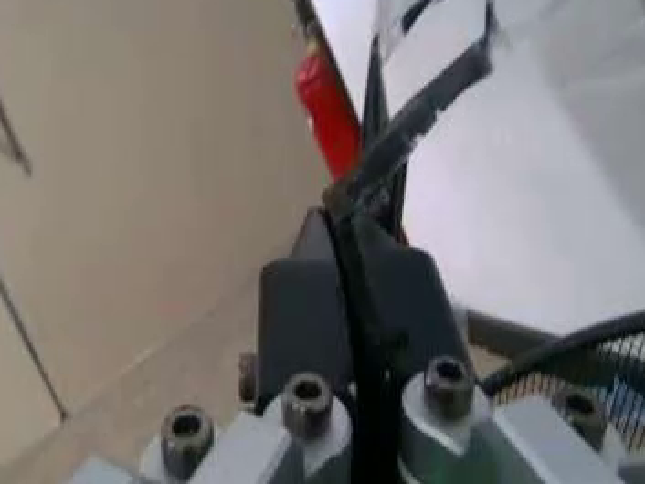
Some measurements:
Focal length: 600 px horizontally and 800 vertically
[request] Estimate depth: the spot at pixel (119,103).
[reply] It's roughly 193.3 centimeters from the lens.
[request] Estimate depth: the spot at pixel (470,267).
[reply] It's roughly 87.3 centimeters from the lens.
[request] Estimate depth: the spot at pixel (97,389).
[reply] It's roughly 206.8 centimeters from the lens.
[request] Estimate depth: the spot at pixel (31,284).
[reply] It's roughly 196.2 centimeters from the lens.
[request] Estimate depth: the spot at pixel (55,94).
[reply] It's roughly 188.2 centimeters from the lens.
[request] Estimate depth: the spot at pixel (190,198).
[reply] It's roughly 203.7 centimeters from the lens.
